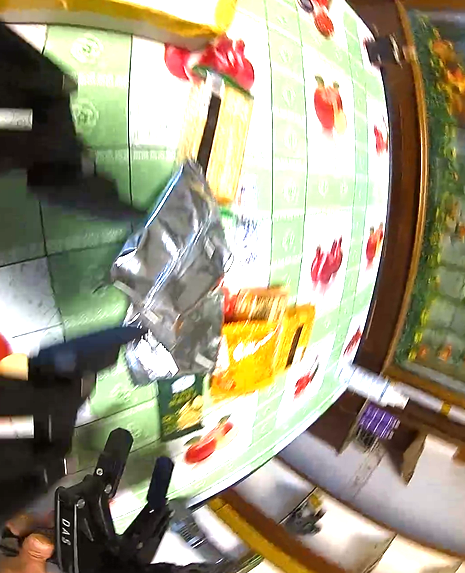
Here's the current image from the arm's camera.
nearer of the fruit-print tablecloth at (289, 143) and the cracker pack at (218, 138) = the cracker pack
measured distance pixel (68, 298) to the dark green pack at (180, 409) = 6 inches
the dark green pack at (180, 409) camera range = 9 inches
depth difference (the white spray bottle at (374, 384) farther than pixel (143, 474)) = 10 inches
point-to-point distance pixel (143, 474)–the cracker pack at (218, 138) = 13 inches
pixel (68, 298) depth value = 6 inches
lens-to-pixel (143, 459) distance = 9 inches
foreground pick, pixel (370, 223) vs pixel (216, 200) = pixel (216, 200)
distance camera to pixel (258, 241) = 9 inches
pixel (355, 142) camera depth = 13 inches
